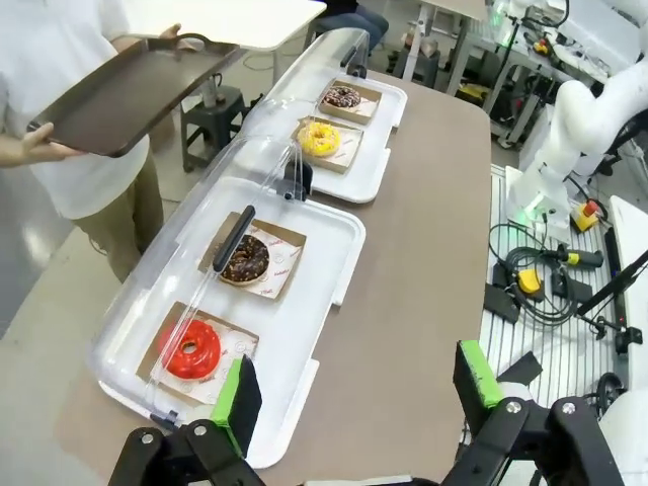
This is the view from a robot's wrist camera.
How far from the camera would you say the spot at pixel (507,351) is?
74.9 cm
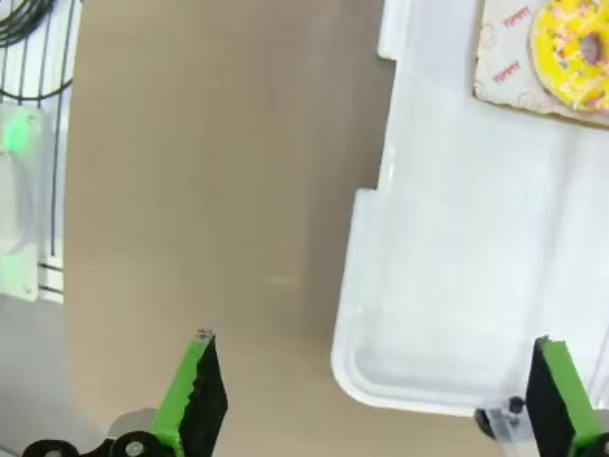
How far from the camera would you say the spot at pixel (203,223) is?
46.1 cm
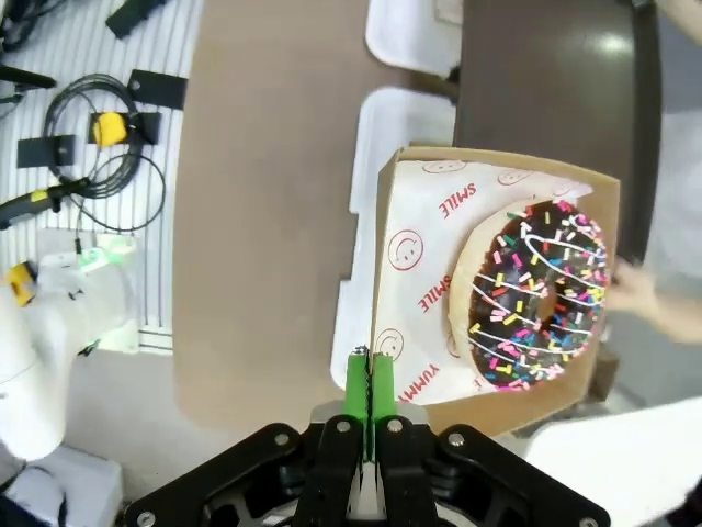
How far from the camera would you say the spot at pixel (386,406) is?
11.6 cm
